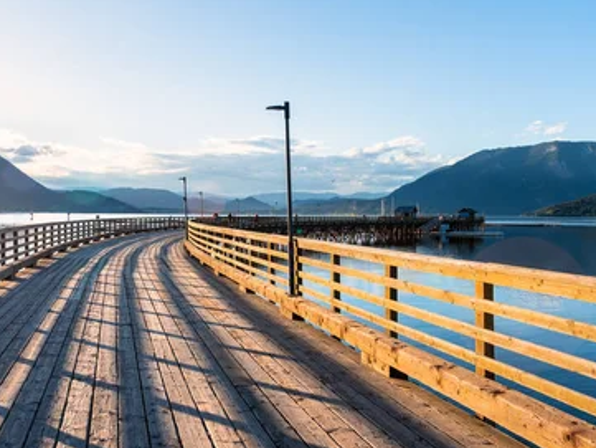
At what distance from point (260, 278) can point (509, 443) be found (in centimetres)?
831

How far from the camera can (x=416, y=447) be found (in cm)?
407

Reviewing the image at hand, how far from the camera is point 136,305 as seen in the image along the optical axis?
1061 centimetres

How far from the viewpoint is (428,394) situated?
5.37 m

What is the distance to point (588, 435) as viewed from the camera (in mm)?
3426

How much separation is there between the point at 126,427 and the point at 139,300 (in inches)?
274

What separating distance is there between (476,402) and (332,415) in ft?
3.86

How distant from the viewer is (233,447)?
4.04 metres

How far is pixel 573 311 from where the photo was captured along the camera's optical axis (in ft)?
85.1

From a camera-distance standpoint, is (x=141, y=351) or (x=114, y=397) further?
(x=141, y=351)

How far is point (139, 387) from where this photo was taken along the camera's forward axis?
5524 mm

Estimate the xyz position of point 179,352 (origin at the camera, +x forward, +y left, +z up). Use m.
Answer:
(6.92, 1.46, -1.60)

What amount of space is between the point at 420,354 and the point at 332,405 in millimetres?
1057

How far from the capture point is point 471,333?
16.0 ft

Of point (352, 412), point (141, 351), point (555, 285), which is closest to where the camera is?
point (555, 285)

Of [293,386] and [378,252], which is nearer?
[293,386]

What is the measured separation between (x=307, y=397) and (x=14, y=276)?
1279 cm

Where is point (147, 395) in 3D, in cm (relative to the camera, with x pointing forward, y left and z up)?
(526, 141, -162)

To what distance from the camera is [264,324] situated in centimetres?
878

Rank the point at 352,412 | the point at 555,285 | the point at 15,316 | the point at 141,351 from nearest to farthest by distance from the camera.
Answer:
the point at 555,285 < the point at 352,412 < the point at 141,351 < the point at 15,316

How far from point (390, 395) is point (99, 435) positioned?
259 centimetres

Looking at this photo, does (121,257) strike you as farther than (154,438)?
Yes

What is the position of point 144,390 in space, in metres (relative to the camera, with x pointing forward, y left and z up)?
(5.42, 1.48, -1.62)
